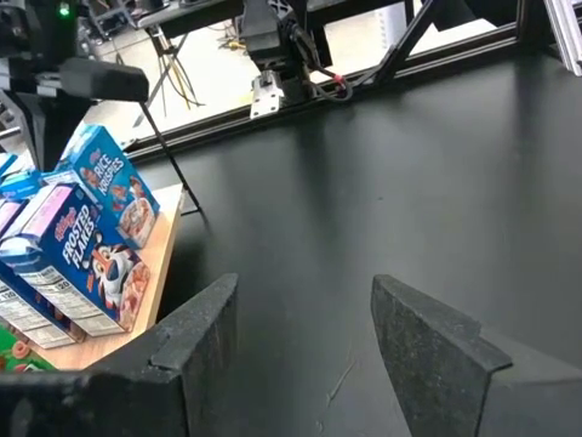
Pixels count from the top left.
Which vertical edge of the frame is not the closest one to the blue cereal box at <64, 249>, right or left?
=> right
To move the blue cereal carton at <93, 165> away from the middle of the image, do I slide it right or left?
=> left
